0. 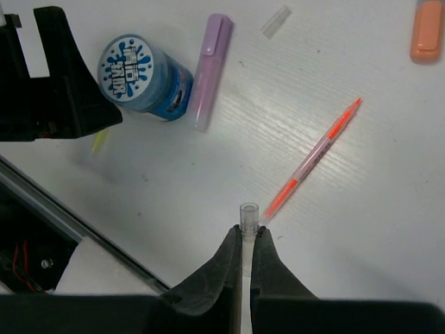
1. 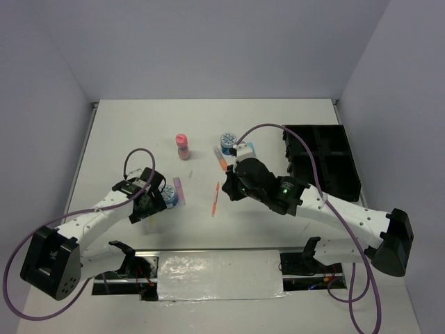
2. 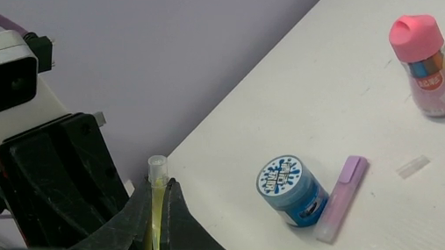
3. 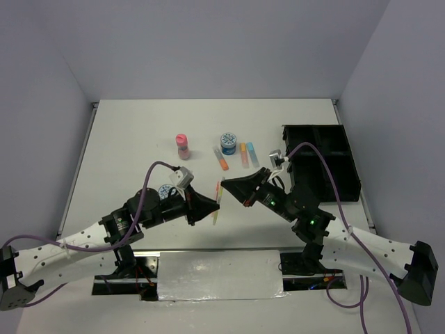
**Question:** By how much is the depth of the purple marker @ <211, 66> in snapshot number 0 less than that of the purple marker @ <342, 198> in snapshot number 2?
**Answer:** 7.3 cm

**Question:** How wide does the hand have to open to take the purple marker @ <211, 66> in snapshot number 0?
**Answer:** 2.5 cm

